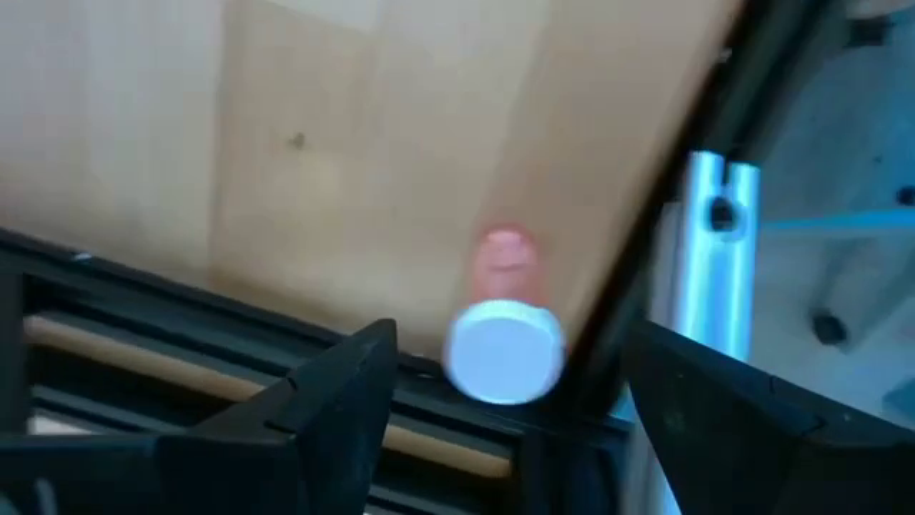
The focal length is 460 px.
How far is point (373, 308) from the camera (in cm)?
18.3
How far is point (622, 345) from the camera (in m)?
0.098
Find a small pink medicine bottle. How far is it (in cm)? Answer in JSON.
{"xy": [503, 359], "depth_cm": 10.9}
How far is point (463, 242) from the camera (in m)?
0.167
